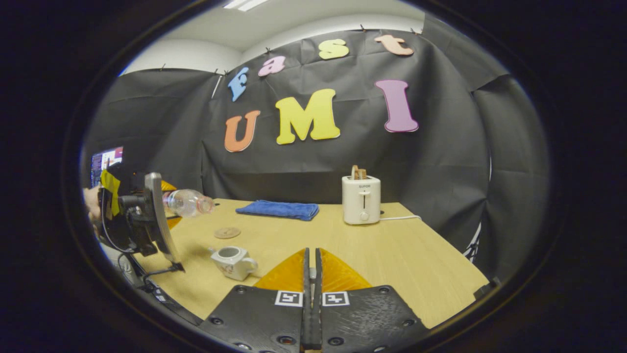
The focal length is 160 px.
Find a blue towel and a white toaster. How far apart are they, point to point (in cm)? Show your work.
Blue towel: at (301, 211), depth: about 61.4 cm
White toaster: at (360, 189), depth: about 47.1 cm
Difference in the image plane: about 22.3 cm
Depth difference = 61.4 - 47.1 = 14.3 cm
Distance = sqrt(difference in the image plane^2 + depth difference^2) = sqrt(22.3^2 + 14.3^2) = 26.5 cm
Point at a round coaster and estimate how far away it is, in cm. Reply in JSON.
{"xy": [225, 233], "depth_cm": 41.6}
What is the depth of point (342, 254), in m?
0.322
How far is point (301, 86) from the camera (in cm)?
74.6
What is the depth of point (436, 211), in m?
0.557
